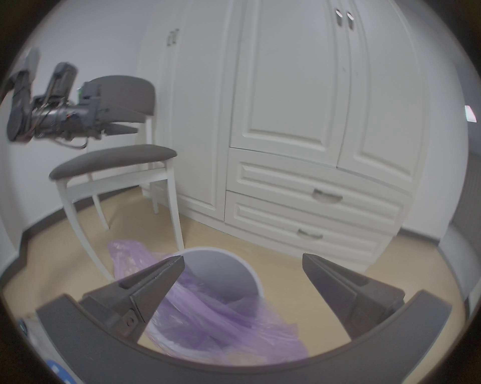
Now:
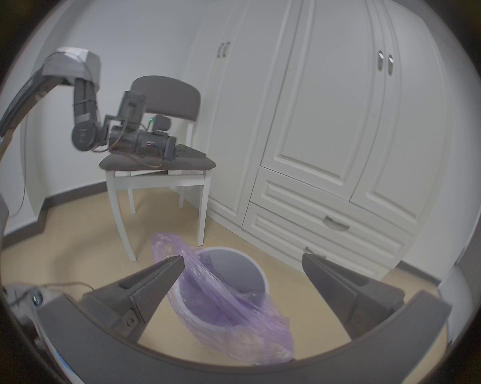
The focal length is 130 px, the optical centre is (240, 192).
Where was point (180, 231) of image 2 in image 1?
[157, 239]
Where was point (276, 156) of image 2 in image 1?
[245, 132]
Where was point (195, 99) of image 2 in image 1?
[148, 92]
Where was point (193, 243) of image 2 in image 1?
[172, 249]
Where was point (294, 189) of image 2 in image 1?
[272, 165]
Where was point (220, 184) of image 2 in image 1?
[191, 178]
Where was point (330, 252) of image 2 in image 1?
[325, 229]
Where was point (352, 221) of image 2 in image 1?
[344, 189]
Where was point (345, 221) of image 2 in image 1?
[337, 191]
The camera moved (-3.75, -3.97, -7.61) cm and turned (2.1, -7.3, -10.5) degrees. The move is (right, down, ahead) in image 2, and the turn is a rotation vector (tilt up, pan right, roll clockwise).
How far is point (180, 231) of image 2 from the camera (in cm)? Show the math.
Same point in image 1: (157, 239)
Lens distortion: too large to triangulate
Depth by eye: about 68.7 cm
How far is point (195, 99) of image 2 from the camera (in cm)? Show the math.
Same point in image 1: (148, 92)
Lens distortion: too large to triangulate
Depth by eye: about 60.6 cm
